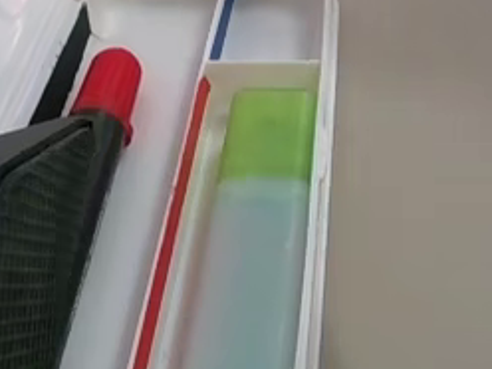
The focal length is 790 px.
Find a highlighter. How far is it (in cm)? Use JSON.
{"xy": [246, 290], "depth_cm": 20.1}
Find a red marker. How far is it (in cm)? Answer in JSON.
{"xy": [98, 100], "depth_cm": 24.5}
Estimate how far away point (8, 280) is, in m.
0.072
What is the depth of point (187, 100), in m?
0.251
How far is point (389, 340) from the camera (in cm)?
19.3
